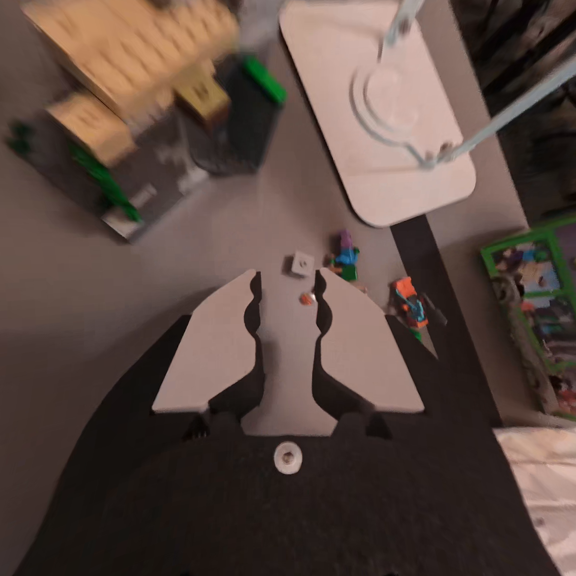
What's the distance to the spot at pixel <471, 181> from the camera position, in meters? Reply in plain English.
From the lens, the spot at pixel <471, 181> is about 0.264 meters away.
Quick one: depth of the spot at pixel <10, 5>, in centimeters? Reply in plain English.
From the lens, the spot at pixel <10, 5> is about 16.3 centimeters away.
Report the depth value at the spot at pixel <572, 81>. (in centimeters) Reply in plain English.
From where the picture was taken, the spot at pixel <572, 81> is about 162.4 centimeters away.
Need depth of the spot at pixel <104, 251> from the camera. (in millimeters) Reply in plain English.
The distance between the lens and the spot at pixel <104, 251> is 161 millimeters.
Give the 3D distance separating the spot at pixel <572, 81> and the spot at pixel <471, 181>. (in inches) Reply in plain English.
The spot at pixel <572, 81> and the spot at pixel <471, 181> sit about 99.6 inches from each other.
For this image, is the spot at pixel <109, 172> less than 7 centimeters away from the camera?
No.
